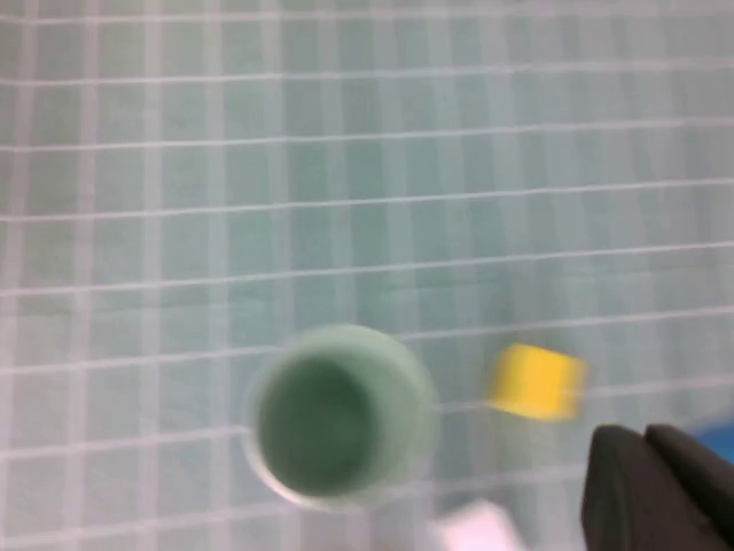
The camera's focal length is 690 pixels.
Distance of the spot at pixel (491,429) from camera < 1 m?
=> yep
Distance of the spot at pixel (244,98) from camera < 1.1 m?
=> yep
Distance of the spot at pixel (546,535) from camera < 0.6 m?
=> yep
Distance of the spot at pixel (681,402) from camera < 0.3 m?
=> nope
Distance of the spot at pixel (280,230) from camera < 0.2 m?
=> nope
Distance of the spot at pixel (106,465) from camera < 0.2 m?
=> nope
What's the distance to the spot at pixel (223,189) from the camera position, in meters? No need to be exact.
=> 0.46 m
So how far is the spot at pixel (244,98) from the spot at pixel (223,189), in meters? No need to be exact.
=> 0.07 m
